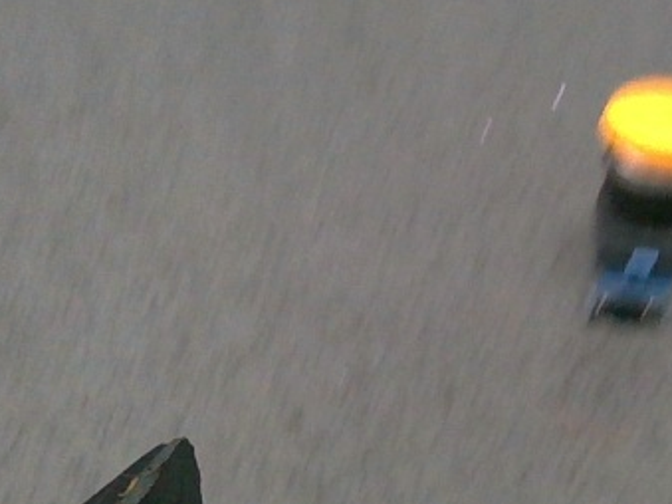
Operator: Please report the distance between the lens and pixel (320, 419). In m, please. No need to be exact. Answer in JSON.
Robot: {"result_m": 0.25}
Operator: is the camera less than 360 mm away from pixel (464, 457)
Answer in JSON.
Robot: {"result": true}
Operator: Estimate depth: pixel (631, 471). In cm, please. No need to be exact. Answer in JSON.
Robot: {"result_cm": 22}
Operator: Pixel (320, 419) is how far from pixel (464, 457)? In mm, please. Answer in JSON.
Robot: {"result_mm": 47}
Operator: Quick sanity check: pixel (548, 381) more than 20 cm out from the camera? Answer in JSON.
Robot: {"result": true}
